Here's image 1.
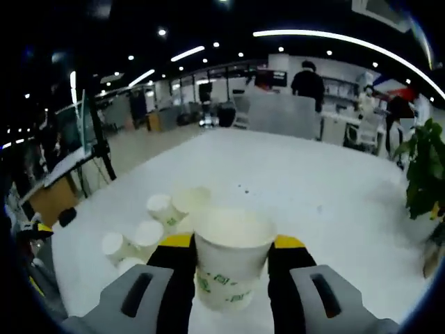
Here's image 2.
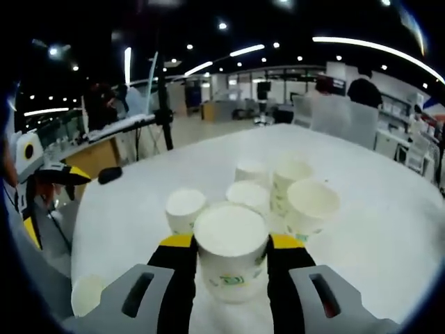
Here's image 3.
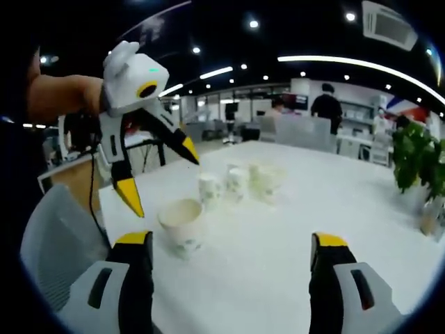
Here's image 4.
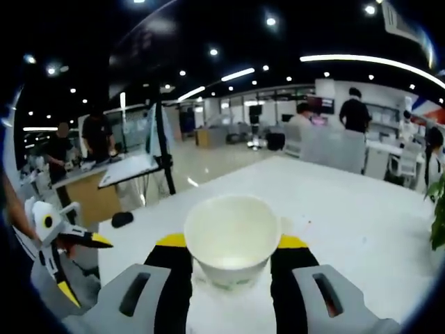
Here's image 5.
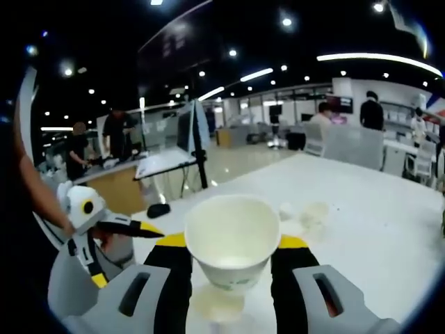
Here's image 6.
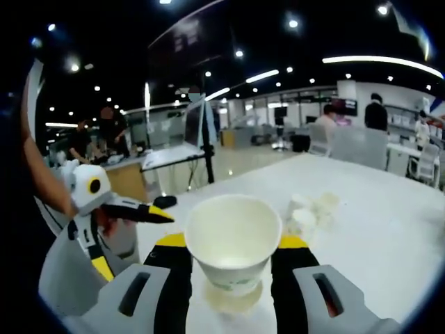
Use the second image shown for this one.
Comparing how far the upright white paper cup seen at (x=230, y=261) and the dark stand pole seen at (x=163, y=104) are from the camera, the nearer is the upright white paper cup.
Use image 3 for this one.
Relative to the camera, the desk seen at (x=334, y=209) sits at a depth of 31.7 centimetres.
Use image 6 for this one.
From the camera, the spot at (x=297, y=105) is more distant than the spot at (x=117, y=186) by 313.2 centimetres.
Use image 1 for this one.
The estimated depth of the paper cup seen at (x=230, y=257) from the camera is 7.1 centimetres.
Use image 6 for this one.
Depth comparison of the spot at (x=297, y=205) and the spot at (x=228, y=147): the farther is the spot at (x=228, y=147).
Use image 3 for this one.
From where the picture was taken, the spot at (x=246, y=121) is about 533.0 centimetres away.
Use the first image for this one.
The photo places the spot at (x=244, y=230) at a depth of 8.5 centimetres.
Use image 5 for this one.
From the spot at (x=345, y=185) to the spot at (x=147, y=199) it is 198.3 centimetres.
